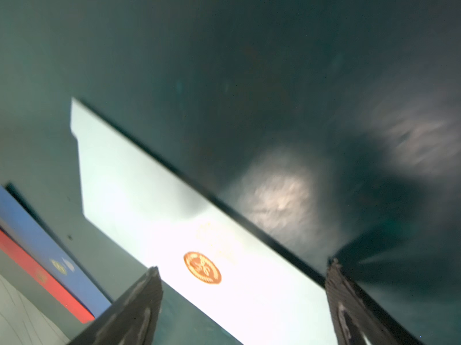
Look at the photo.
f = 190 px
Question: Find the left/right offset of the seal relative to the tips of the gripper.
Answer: left by 28 mm

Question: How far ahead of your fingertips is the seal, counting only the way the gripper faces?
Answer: 32 mm

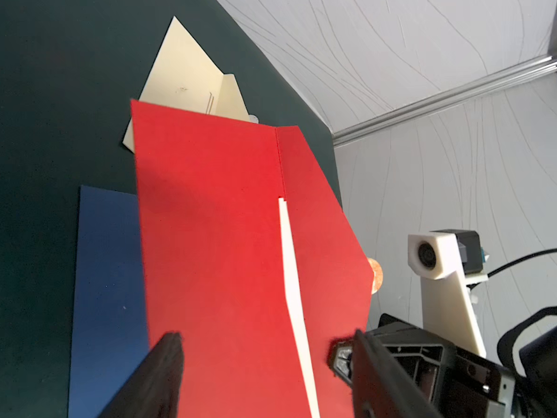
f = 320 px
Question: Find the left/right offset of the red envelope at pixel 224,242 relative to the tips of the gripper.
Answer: left by 24 mm

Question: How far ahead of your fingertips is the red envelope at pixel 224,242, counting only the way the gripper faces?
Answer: 71 mm

